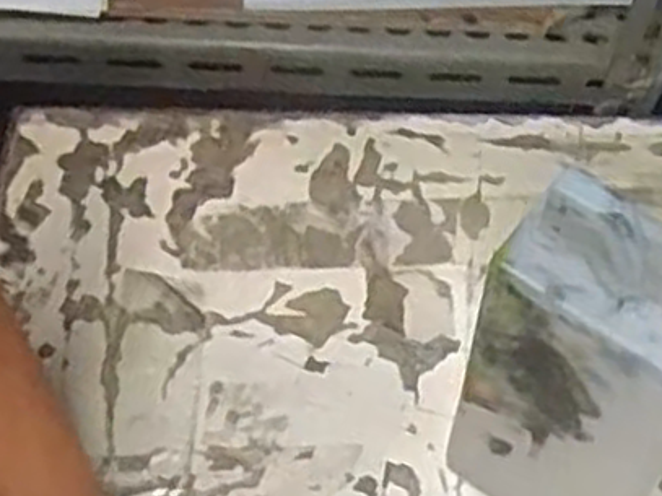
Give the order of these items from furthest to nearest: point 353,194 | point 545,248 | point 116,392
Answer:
point 353,194 → point 116,392 → point 545,248

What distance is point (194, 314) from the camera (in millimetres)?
600

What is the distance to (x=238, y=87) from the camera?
69.2cm

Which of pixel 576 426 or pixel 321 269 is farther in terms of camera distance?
pixel 321 269

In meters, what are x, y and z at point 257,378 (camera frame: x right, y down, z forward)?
(-0.037, 0.067, 0.582)

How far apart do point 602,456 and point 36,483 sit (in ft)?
0.746

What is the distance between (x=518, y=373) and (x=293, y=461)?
0.152 meters

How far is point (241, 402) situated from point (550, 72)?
28.1 cm

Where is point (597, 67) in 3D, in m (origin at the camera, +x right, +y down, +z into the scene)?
(0.167, -0.113, 0.669)

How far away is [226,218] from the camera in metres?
0.634

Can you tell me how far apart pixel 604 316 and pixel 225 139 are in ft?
1.096

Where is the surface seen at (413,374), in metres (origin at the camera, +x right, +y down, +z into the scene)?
(0.044, 0.067, 0.585)

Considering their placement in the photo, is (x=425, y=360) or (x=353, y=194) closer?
(x=425, y=360)

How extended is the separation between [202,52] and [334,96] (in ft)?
0.278

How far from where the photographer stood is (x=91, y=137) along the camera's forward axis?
662 mm

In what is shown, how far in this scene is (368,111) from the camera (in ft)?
2.230

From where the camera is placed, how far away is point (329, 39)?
0.670m

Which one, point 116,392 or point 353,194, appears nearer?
point 116,392

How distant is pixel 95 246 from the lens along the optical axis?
0.624 m

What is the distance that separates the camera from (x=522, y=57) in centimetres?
67.4

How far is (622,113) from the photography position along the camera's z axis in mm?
684

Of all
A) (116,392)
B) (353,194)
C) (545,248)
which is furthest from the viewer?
(353,194)

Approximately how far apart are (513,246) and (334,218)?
0.808 ft
